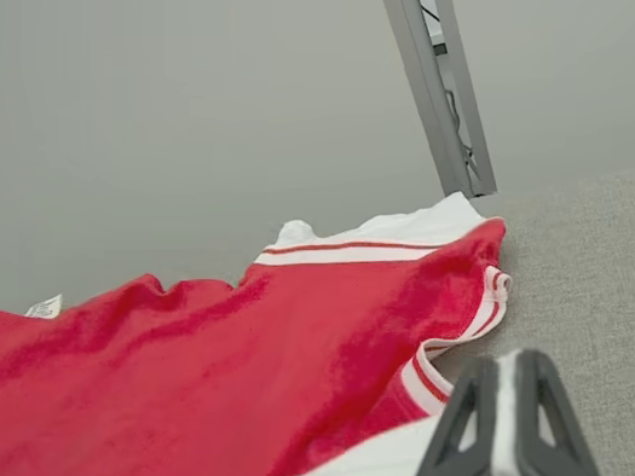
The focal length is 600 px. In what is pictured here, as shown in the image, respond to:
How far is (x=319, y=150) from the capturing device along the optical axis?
30.18 inches

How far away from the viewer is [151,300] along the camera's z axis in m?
0.386

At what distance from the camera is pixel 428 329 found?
26.6 centimetres

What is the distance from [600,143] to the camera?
668 millimetres

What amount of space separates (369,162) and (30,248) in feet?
1.608

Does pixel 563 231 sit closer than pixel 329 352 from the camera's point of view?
No

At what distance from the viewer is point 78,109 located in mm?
827

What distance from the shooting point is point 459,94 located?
0.699 meters

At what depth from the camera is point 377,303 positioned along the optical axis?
0.281 m

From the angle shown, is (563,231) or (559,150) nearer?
(563,231)

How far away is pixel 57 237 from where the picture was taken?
3.043 feet

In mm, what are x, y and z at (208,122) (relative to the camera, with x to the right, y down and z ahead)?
(-120, -132, 788)

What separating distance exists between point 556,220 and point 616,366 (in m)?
0.151

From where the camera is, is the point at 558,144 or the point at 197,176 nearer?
the point at 558,144

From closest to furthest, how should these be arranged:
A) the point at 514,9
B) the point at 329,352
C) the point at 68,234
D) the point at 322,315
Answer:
the point at 329,352 → the point at 322,315 → the point at 514,9 → the point at 68,234

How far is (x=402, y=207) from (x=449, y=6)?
23.9 cm

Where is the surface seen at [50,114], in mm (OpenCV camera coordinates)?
(-302, -141, 840)

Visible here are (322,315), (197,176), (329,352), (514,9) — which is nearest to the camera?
(329,352)

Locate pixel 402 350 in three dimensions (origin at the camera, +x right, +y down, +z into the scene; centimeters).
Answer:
(3.5, 4.8, 25.6)

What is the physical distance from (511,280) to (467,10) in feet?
1.478

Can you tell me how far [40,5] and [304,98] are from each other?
29.1cm

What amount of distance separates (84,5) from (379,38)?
0.319 metres

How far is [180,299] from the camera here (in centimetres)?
38.3
